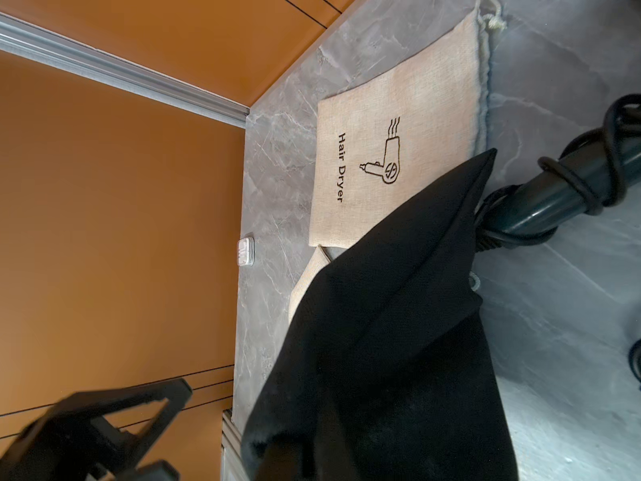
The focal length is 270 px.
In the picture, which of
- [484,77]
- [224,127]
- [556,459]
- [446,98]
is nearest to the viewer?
[556,459]

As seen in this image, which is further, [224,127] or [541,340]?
[224,127]

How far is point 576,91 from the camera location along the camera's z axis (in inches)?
7.89

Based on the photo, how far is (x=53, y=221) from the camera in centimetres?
49.2

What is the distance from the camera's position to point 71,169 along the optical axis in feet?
1.671

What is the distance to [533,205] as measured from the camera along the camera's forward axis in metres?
0.184

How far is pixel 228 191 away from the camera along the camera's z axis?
70.6cm

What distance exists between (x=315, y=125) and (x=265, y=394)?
0.428 m

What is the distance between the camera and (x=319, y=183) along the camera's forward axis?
42.1cm

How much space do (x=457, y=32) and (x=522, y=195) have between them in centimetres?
15.8

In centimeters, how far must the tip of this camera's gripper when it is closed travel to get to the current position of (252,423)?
2.6

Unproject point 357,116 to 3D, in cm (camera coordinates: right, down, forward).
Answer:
(4.9, -15.4, 35.7)

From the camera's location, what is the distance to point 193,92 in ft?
2.070

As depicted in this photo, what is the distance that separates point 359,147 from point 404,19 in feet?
0.470

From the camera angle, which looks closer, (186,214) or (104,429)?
(104,429)

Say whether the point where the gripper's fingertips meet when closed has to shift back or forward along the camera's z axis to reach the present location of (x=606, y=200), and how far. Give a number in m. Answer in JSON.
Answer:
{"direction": "forward", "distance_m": 0.069}

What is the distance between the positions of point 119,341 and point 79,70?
1.716 feet

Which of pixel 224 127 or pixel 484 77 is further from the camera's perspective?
pixel 224 127

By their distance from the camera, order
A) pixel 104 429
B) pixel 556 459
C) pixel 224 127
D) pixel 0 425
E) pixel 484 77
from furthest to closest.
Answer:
pixel 224 127, pixel 0 425, pixel 484 77, pixel 556 459, pixel 104 429

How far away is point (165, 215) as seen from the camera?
0.611 m

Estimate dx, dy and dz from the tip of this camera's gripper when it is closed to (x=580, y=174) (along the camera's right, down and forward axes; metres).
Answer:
(0.156, -0.085, 0.068)

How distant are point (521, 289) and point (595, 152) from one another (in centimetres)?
10.2

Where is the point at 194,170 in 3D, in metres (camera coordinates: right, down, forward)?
(-0.315, -0.163, 0.652)

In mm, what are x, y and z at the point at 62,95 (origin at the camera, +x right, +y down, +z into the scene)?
(-510, -267, 501)

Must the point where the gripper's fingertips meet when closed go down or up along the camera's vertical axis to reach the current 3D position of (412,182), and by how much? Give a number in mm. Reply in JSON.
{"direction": "up", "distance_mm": 108}

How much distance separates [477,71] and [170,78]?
0.635 meters

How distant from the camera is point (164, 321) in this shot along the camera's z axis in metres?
0.605
